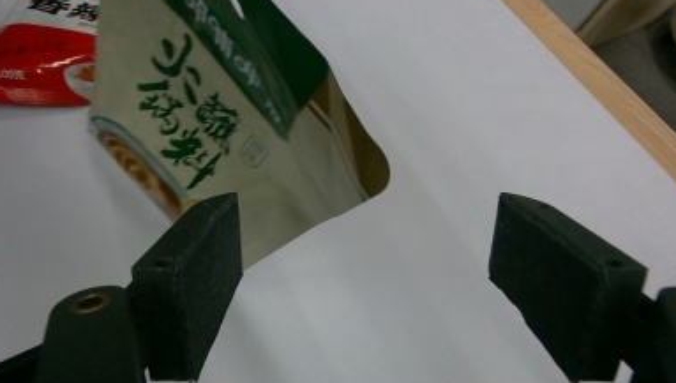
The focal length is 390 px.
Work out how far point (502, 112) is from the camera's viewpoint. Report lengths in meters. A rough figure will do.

0.33 m

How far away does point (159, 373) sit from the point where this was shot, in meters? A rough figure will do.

0.07 m

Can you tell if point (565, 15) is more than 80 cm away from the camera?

yes

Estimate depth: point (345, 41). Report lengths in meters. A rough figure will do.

0.34 m

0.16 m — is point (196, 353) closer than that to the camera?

yes

